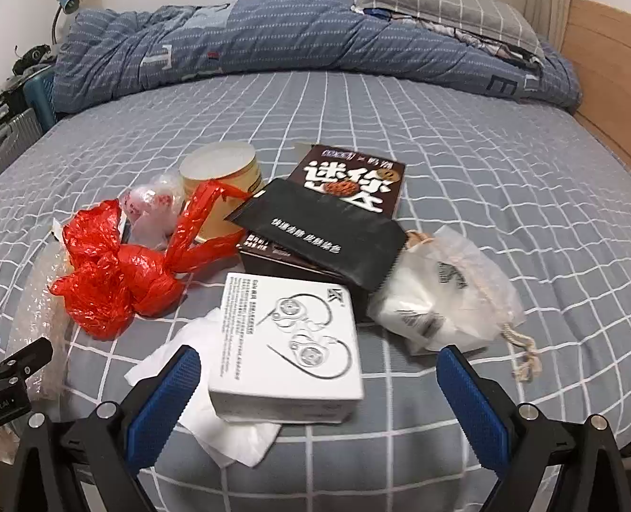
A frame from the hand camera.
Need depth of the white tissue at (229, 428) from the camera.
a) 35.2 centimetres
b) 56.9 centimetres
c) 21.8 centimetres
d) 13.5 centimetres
d
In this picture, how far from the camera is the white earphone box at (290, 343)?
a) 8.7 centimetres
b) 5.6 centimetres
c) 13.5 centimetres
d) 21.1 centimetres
c
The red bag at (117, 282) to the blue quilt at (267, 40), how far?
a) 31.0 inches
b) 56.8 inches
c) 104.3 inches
a
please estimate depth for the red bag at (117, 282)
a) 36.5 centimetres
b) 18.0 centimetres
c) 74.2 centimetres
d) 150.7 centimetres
b
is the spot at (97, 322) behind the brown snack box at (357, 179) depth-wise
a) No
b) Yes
a
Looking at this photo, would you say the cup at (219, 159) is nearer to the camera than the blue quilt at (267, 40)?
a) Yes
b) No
a
